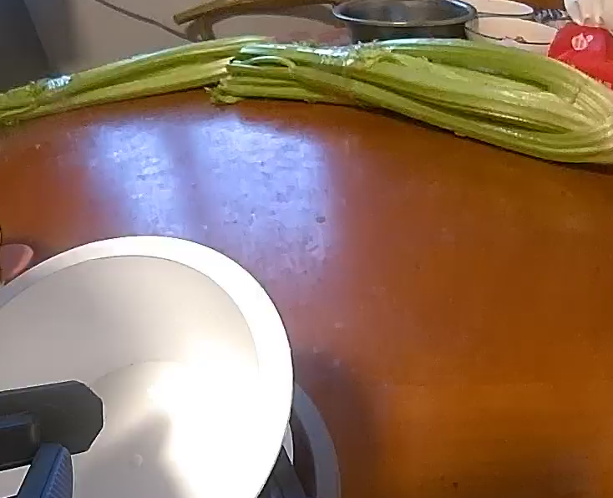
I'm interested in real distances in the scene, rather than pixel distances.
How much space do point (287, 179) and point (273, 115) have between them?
12.7 cm

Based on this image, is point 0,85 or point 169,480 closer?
point 169,480

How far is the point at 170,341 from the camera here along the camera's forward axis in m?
0.158

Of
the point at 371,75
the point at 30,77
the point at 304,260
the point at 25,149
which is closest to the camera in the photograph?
the point at 304,260

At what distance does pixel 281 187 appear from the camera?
0.380 metres

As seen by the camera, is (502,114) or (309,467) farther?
(502,114)

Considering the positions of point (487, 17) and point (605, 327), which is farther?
point (487, 17)

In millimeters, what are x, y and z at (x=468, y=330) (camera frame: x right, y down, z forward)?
(85, 38, 255)

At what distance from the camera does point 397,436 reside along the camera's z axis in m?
0.210

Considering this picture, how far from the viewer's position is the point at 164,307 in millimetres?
153

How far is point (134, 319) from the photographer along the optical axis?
157mm

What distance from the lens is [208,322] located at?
14.8cm

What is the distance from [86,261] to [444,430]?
16.2 cm

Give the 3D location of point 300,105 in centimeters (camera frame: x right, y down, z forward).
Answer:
(-0.1, -14.2, 50.2)

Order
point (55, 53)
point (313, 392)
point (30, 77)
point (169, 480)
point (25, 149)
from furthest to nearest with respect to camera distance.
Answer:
1. point (55, 53)
2. point (30, 77)
3. point (25, 149)
4. point (313, 392)
5. point (169, 480)

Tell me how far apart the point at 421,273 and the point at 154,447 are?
19.0 centimetres

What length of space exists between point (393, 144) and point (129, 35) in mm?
1225

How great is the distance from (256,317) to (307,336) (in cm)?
13.9

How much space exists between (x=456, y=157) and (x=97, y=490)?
347 millimetres

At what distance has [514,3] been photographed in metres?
0.594

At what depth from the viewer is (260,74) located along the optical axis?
0.514 m

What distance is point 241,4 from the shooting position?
127.5cm

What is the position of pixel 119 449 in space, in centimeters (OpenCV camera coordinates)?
(-5.7, 6.3, 14.5)
